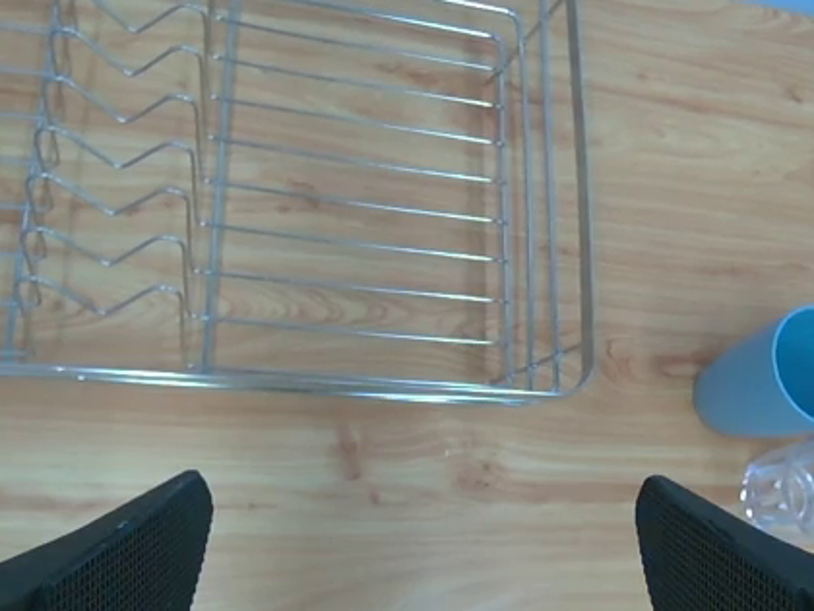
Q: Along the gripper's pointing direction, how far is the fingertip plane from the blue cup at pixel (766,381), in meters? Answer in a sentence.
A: The along-axis distance from the fingertips to the blue cup at pixel (766,381) works out to 0.225 m.
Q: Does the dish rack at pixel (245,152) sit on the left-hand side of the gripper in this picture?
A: yes
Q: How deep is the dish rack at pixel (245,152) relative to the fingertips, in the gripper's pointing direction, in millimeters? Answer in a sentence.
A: The remaining forward travel before the fingers are even with the dish rack at pixel (245,152) is 371 mm.
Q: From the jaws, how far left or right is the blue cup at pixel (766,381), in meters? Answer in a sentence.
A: To line the gripper up with the blue cup at pixel (766,381), it needs to move 0.209 m to the right.
